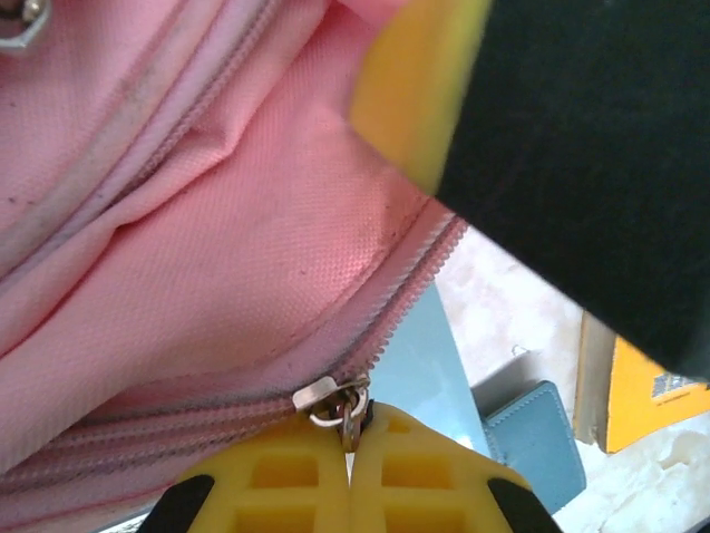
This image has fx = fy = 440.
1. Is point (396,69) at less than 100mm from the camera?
yes
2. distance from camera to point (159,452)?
about 81mm
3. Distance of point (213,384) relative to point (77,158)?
about 49mm
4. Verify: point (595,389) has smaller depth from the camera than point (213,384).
no
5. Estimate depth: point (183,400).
about 84mm
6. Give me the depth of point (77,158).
about 78mm
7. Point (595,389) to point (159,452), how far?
about 230mm
